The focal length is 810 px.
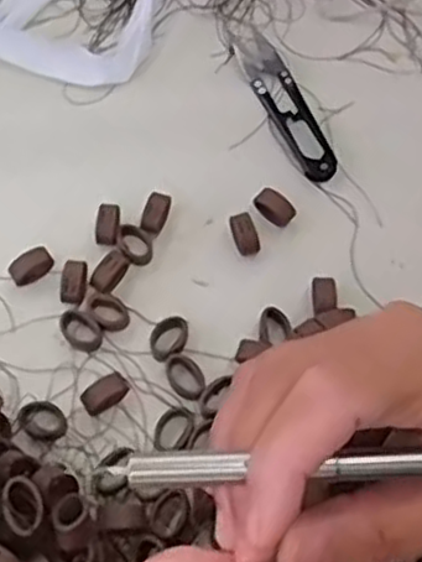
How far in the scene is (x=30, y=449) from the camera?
1.191 ft

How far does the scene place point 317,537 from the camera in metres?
0.249

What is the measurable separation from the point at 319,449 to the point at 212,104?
10.05 inches

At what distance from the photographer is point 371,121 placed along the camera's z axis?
0.427 m

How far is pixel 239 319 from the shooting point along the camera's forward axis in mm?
389

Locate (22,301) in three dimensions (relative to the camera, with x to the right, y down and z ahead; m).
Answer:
(-0.091, 0.009, 0.394)

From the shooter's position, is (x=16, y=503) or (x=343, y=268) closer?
(x=16, y=503)

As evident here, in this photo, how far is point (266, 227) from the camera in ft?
1.345

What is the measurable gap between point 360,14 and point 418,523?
309mm

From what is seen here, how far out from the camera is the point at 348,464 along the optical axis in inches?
9.68

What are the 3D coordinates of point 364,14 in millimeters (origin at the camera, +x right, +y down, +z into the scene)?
(90, -156, 462)

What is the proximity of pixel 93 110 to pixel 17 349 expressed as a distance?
0.136 m

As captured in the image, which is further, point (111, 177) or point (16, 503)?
point (111, 177)

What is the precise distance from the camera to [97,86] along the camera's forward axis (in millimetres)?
439

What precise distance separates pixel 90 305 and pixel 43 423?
5.8cm

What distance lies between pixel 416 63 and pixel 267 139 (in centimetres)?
9.9

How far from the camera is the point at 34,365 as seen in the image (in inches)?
15.06

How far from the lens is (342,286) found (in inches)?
15.68

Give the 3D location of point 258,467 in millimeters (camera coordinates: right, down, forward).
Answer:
(13, 49, 231)
